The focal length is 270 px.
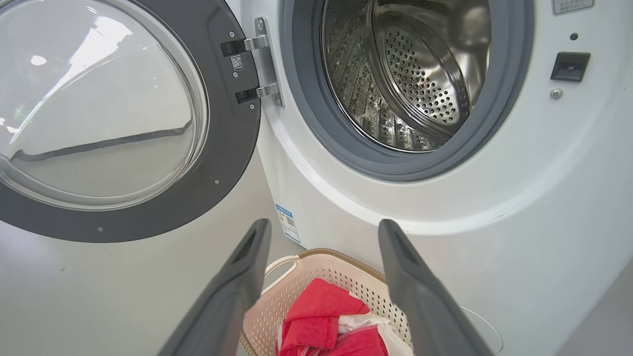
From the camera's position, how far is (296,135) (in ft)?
1.75

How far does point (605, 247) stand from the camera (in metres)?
0.23

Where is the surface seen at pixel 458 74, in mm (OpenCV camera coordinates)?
(318, -233, 628)

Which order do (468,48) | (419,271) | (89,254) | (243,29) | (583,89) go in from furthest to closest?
1. (89,254)
2. (468,48)
3. (243,29)
4. (583,89)
5. (419,271)

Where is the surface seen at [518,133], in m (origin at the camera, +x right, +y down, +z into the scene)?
(0.201, -0.044, 0.271)

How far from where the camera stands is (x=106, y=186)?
43.6cm

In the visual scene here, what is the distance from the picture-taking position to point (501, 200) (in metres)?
0.30

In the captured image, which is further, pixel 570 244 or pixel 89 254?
pixel 89 254

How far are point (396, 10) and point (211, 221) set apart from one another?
824mm

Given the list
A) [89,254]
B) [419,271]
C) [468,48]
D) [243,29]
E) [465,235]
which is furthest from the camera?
[89,254]

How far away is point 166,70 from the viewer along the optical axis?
41.3 cm

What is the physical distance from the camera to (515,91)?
0.849 feet

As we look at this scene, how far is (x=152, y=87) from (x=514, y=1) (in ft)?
1.48

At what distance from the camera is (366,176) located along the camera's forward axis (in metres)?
0.45

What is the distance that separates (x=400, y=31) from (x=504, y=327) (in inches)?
25.87

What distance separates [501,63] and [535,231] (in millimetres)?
173

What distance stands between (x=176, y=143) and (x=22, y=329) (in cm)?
70.3

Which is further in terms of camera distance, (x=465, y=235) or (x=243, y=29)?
(x=243, y=29)

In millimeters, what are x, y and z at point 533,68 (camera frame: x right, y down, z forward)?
(191, -97, 243)

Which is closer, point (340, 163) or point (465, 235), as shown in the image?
point (465, 235)

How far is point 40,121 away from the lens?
14.71 inches

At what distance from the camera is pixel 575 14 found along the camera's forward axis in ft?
0.68

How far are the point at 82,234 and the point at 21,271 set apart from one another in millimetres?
711
